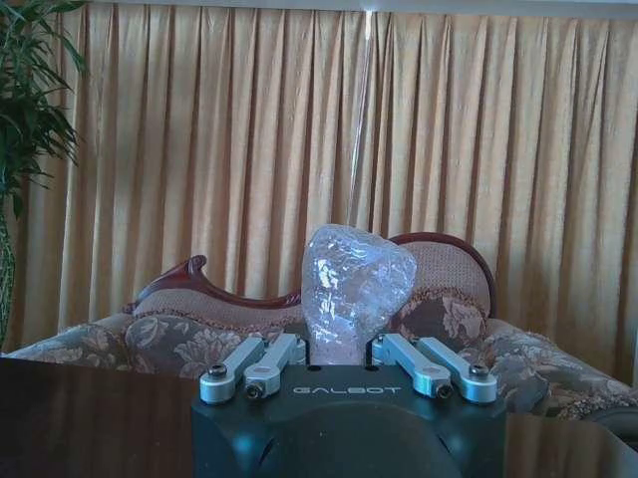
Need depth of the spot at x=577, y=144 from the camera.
Approximately 7.3 ft.

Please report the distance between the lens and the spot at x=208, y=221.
Approximately 7.8 ft.

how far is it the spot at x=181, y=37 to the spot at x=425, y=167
Approximately 5.5 ft.

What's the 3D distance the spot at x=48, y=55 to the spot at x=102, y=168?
Approximately 2.4 ft.

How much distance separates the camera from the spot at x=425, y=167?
Approximately 7.6 ft.

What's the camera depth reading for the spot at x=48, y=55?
Approximately 7.7 ft.

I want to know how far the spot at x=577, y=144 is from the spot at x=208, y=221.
Approximately 7.3 ft.

